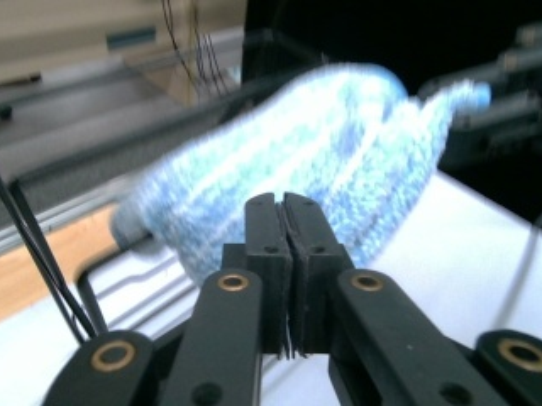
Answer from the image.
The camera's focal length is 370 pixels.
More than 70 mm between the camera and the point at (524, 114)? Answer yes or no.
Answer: Yes
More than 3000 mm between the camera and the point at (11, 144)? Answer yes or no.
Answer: No
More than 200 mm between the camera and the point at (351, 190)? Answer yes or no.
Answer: No
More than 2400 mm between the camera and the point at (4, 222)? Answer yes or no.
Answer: No
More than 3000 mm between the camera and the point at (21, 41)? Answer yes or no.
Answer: No
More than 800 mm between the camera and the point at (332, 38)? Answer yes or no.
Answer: Yes
